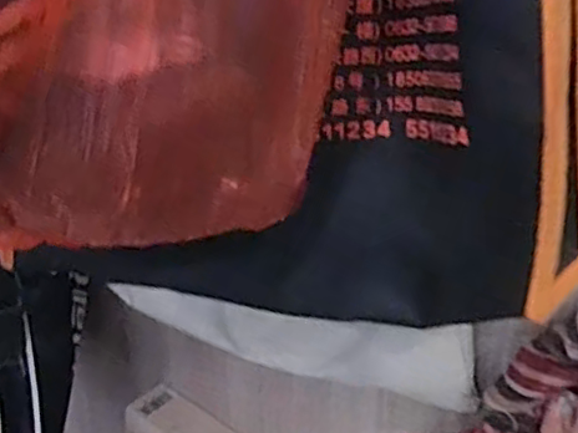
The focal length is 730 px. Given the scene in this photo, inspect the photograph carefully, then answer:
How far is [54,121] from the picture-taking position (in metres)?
0.23

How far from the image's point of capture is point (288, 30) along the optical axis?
10.30 inches

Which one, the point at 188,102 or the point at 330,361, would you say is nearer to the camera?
the point at 188,102

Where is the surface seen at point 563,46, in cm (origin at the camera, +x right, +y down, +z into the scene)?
(8.7, -5.4, 25.1)

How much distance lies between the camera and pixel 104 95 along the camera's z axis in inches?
9.21

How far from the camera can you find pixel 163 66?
243 mm

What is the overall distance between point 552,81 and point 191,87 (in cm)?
12.0

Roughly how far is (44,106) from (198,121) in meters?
0.06

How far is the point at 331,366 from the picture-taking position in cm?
44.5

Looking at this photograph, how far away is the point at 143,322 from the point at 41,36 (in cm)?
49.4

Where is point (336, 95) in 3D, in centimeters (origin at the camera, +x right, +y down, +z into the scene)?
(1.9, -5.2, 32.4)

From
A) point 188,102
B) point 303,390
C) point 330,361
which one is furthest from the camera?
point 303,390

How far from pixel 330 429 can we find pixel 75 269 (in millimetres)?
227

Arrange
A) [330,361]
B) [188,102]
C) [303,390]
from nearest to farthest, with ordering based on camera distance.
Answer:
[188,102]
[330,361]
[303,390]

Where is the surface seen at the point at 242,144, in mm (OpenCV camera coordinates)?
(-18, -25, 268)

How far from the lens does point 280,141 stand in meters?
0.27

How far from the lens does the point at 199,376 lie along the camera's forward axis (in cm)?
61.2

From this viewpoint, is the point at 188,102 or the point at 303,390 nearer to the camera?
the point at 188,102

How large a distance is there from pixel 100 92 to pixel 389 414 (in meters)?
0.32

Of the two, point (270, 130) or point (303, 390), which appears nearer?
point (270, 130)

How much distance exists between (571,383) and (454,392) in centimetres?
6.7

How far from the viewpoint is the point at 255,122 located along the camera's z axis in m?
0.27

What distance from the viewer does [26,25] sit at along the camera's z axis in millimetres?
210
